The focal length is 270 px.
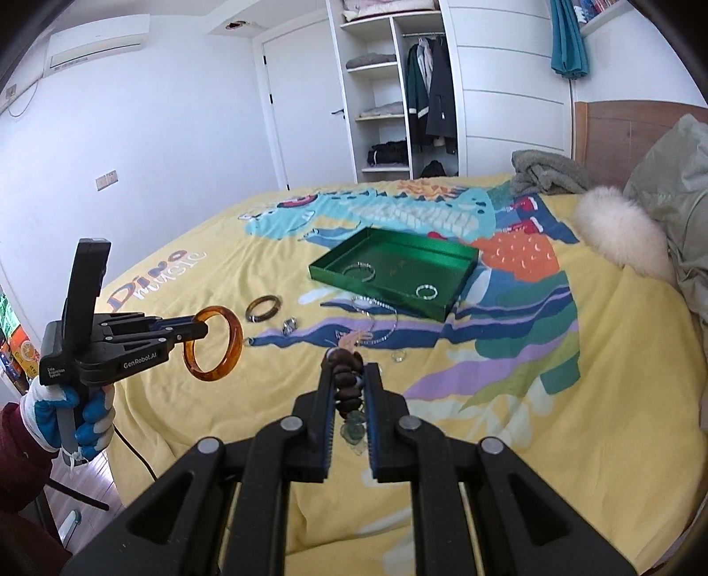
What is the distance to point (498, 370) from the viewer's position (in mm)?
316

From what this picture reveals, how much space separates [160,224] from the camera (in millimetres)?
1614

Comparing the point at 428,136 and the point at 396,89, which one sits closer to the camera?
the point at 428,136

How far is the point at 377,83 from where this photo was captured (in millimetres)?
1704

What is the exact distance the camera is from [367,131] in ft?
5.79

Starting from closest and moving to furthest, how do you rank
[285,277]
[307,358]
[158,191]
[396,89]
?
1. [307,358]
2. [285,277]
3. [158,191]
4. [396,89]

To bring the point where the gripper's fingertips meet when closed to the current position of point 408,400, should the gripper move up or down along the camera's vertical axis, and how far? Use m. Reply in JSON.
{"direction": "down", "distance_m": 0.088}

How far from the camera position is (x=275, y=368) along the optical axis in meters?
0.40

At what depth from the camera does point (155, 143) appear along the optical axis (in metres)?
1.36

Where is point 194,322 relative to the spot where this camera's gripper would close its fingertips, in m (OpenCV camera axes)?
(-0.158, -0.012, 0.111)

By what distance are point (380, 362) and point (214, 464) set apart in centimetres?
34.4

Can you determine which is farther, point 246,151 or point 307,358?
point 246,151

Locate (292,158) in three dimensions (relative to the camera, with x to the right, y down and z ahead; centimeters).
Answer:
(-58.7, -142.3, 246.7)

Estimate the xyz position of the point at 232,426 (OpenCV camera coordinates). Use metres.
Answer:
(-0.160, 0.174, 0.317)

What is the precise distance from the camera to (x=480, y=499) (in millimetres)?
48

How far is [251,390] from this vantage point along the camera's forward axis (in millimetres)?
368

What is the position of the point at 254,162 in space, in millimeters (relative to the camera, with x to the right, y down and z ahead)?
(-953, -1341, 2337)

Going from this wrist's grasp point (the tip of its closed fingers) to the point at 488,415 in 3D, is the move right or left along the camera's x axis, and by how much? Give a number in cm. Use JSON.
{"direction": "right", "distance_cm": 16.0}

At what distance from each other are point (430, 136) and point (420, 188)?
749mm

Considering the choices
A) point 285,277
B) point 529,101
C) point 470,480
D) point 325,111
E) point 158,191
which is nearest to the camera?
point 470,480

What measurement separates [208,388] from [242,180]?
2.41 metres

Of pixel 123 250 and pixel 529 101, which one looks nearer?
pixel 529 101

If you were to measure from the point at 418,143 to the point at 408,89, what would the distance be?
0.38 meters

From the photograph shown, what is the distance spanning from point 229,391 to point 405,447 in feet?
1.23

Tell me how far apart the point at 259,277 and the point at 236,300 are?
9.0 centimetres

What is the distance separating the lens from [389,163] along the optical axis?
1.76 m

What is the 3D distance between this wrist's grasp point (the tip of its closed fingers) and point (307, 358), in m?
0.29
